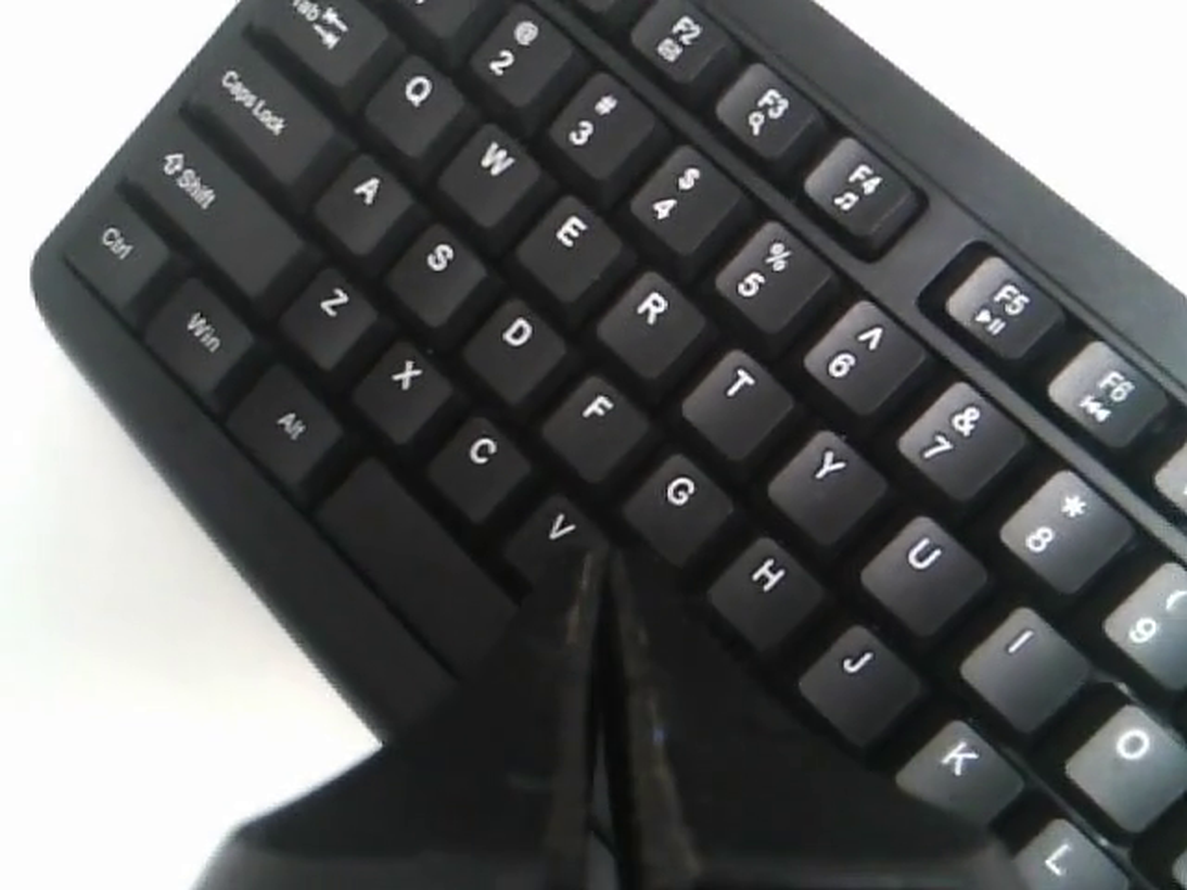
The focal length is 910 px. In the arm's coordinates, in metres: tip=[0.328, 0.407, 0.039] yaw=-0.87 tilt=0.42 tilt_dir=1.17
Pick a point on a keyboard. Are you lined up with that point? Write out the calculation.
Keyboard: at (451, 292)
Going straight down, the gripper lands at: (635, 617)
Error right in the image ≈ -0.034 m
Error up in the image ≈ 0.055 m
Image right, in the arm's axes = (cos(yaw), sin(yaw)) = (cos(-0.87), sin(-0.87)) = (0.645, -0.764)
Image up, in the arm's axes = (-sin(yaw), cos(yaw)) = (0.764, 0.645)
Move = error right × image right + error up × image up = -0.034 × (0.645, -0.764) + 0.055 × (0.764, 0.645) = (0.020, 0.061) m
New position = tip + move = (0.328, 0.407) + (0.020, 0.061) = (0.348, 0.468) m
Length of the move = √(0.020² + 0.061²) = 0.064 m
Lined up (within 0.02 m)? 0.064 ≥ 0.02, so no
